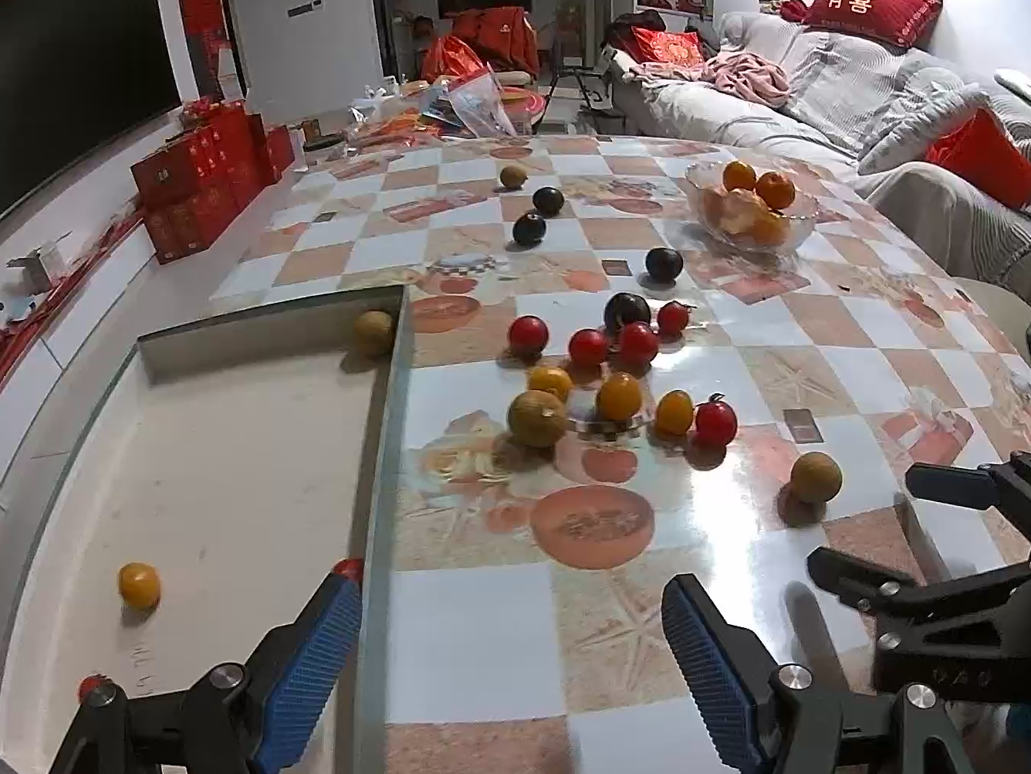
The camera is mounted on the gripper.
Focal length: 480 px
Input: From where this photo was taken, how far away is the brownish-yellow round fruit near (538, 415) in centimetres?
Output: I'd say 20.5 cm.
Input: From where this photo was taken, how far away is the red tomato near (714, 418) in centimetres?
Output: I'd say 20.7 cm.
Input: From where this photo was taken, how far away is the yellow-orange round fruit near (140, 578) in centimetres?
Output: I'd say 15.4 cm.
